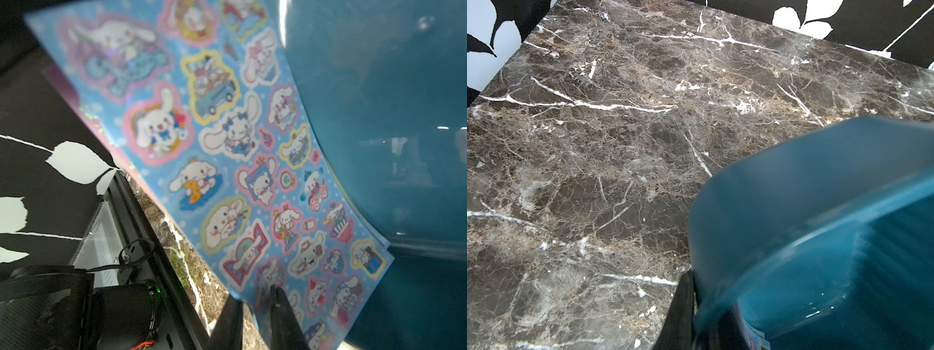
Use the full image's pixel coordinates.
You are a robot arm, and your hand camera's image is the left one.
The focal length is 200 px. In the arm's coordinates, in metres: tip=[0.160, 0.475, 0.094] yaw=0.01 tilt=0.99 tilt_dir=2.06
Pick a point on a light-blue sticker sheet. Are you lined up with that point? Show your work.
Light-blue sticker sheet: at (249, 153)
Spot straight below the gripper: (254, 295)
Error right in the picture ≈ 0.012 m, ignoring height (the point only appears left of the landing spot because of the viewpoint)
Error up in the picture ≈ 0.058 m
Picture right, in the arm's axes = (cos(yaw), sin(yaw)) = (cos(0.01), sin(0.01)) = (1.000, 0.010)
Picture up, in the arm's axes = (-sin(yaw), cos(yaw)) = (-0.010, 1.000)
Move = error right × picture right + error up × picture up = 0.012 × (1.000, 0.010) + 0.058 × (-0.010, 1.000) = (0.011, 0.058) m
Target = tip + move = (0.160, 0.475) + (0.011, 0.058) = (0.171, 0.533) m
Length of the move = √(0.011² + 0.058²) = 0.059 m
Lined up (within 0.02 m)? 0.059 ≥ 0.02, so no
